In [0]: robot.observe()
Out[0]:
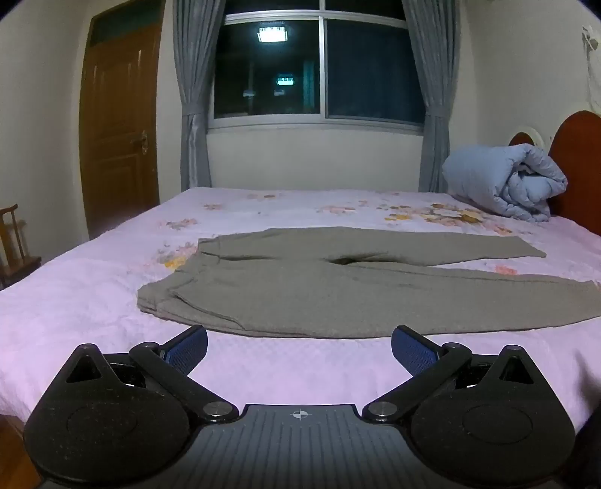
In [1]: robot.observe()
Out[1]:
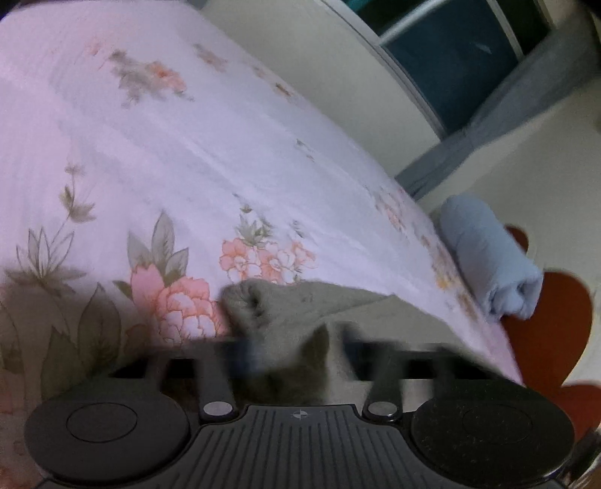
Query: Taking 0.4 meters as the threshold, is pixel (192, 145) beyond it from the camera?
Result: No
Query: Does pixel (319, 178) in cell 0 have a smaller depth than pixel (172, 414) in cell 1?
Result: No
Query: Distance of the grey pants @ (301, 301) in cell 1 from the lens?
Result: ~0.15 meters
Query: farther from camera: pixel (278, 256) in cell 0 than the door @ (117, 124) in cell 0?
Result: No
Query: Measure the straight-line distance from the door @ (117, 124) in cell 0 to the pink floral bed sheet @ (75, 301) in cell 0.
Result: ~2.03 meters
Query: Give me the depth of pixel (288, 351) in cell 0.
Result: ~0.27 meters
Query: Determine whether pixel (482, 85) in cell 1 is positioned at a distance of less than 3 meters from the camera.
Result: Yes
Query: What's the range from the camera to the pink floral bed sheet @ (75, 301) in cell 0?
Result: ~0.34 meters
